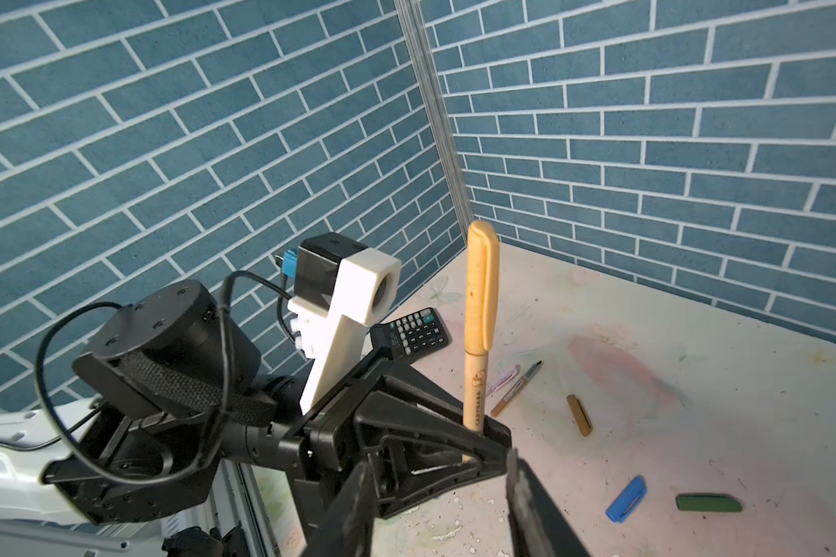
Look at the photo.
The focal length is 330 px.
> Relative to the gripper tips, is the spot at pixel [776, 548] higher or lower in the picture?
lower
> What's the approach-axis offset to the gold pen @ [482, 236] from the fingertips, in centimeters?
around 6.6 centimeters
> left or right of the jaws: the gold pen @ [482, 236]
right
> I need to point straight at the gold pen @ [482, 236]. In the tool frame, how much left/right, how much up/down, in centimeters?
right: 2.0 centimeters, then up: 4.5 centimeters
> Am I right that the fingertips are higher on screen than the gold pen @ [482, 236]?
no
